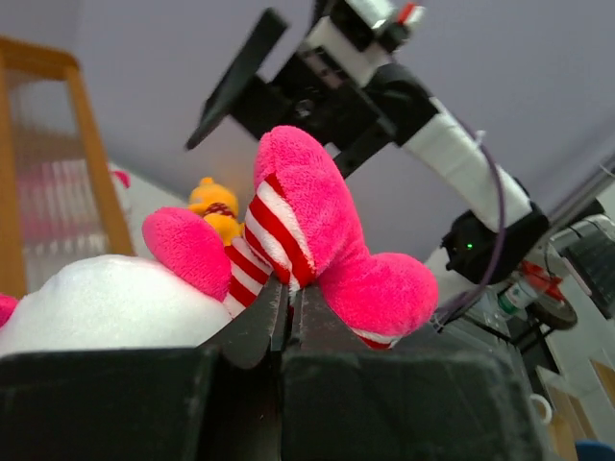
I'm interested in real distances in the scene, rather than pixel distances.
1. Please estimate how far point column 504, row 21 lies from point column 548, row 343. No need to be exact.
roughly 1.99 m
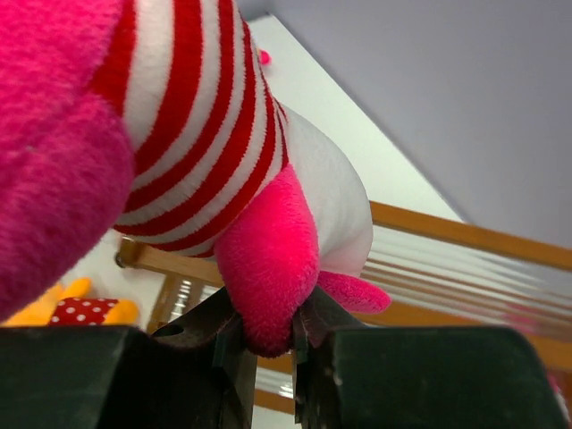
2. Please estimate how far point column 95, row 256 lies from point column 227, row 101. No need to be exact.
roughly 0.57 m
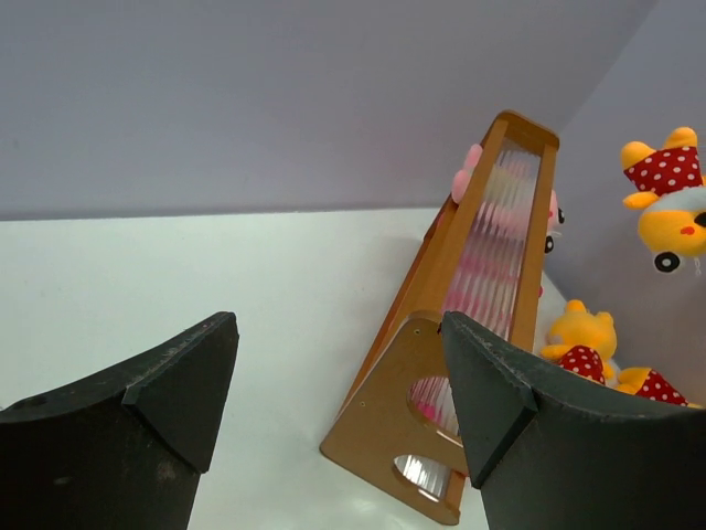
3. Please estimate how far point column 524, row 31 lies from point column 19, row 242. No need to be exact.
roughly 0.84 m
